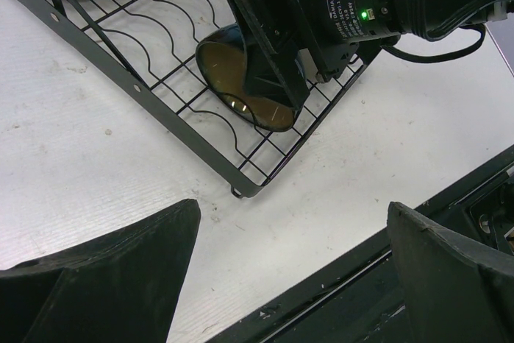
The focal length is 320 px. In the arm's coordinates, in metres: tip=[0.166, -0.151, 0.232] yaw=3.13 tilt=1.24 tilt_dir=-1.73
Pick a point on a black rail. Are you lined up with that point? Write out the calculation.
Black rail: at (347, 269)
Where the gripper would land if it went straight down: (215, 245)
Offset right in the picture ≈ 0.165 m
Offset up in the picture ≈ -0.022 m
Picture right, in the arm's axes = (cos(yaw), sin(yaw)) = (cos(3.13), sin(3.13)) = (-1.000, 0.012)
Picture up, in the arm's axes = (-sin(yaw), cos(yaw)) = (-0.012, -1.000)
Move = offset right * picture right + offset up * picture up = 0.165 * (-1.000, 0.012) + (-0.022) * (-0.012, -1.000) = (-0.165, 0.024) m
Goal = tip + move = (0.166, -0.151) + (-0.165, 0.024) = (0.001, -0.127) m
Length of the move = sqrt((-0.165)^2 + 0.024^2) = 0.167 m
Lined up (within 0.02 m)? 0.167 >= 0.02, so no
